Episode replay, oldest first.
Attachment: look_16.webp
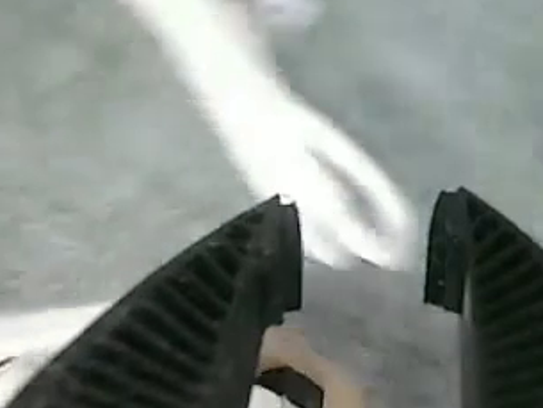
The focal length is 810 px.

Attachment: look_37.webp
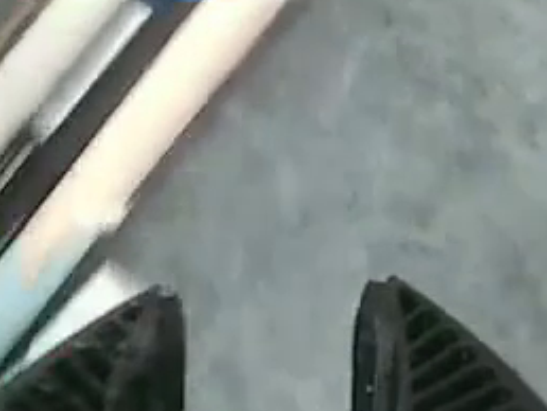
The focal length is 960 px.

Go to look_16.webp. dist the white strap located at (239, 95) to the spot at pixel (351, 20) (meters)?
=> 0.030 m.
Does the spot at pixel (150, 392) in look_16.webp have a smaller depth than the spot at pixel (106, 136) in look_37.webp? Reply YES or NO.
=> YES.
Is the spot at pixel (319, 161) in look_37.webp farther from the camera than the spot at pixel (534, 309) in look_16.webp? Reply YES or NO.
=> YES.
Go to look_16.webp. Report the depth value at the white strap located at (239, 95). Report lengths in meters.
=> 0.178 m.
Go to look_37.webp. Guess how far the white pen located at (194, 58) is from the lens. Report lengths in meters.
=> 0.173 m.
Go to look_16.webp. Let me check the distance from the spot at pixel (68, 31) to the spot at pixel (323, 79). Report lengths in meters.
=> 0.055 m.
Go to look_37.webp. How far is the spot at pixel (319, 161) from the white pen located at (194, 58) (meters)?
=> 0.031 m.
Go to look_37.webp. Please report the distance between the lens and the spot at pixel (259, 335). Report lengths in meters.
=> 0.189 m.
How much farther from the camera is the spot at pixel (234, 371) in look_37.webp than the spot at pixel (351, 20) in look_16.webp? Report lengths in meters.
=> 0.026 m.
